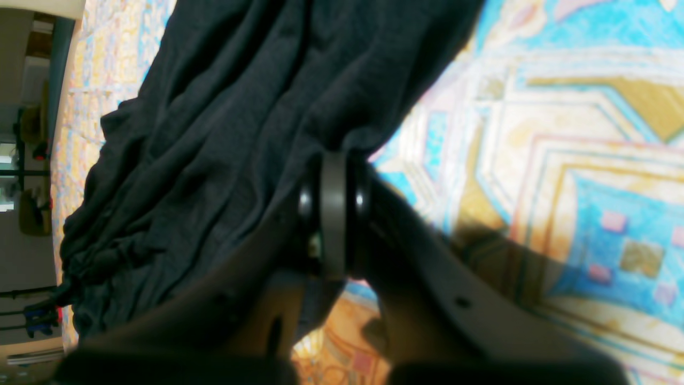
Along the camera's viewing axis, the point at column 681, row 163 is 7.3 centimetres out.
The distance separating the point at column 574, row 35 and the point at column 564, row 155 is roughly 3.5 centimetres.
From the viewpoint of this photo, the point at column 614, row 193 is 8.1 centimetres away.
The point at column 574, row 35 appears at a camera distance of 8.5 centimetres.
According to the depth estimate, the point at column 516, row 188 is 9.7 centimetres from the camera.
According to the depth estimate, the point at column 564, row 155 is 8.8 centimetres from the camera.
